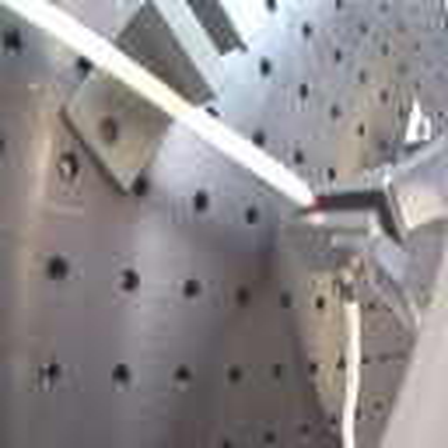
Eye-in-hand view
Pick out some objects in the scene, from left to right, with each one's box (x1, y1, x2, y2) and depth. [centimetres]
metal bracket: [63, 0, 228, 192]; 9.9 cm
metal bracket: [189, 0, 259, 52]; 10.8 cm
metal bracket: [399, 98, 434, 161]; 23.5 cm

